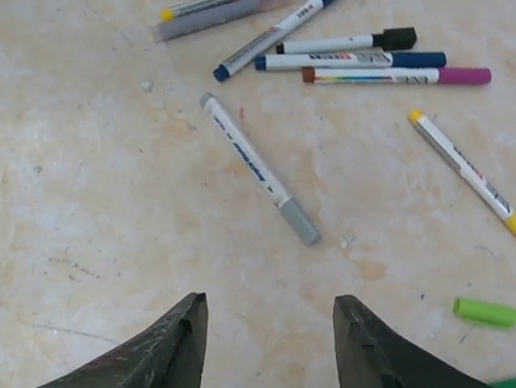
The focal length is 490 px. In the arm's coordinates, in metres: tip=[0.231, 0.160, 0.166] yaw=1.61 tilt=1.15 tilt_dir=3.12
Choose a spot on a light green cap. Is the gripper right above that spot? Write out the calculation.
Light green cap: pixel (486, 312)
Going straight down, the gripper lands at: (237, 340)
Error right in the image ≈ 0.160 m
Error up in the image ≈ 0.020 m
Image right, in the arm's axes = (cos(yaw), sin(yaw)) = (cos(1.61), sin(1.61)) = (-0.039, 0.999)
Image up, in the arm's axes = (-sin(yaw), cos(yaw)) = (-0.999, -0.039)
Move = error right · image right + error up · image up = 0.160 · (-0.039, 0.999) + 0.020 · (-0.999, -0.039) = (-0.026, 0.159) m
Goal = tip + move = (0.231, 0.160) + (-0.026, 0.159) = (0.205, 0.319) m
Length of the move = √((-0.026)² + 0.159²) = 0.161 m
Lined up (within 0.02 m)? 0.161 ≥ 0.02, so no
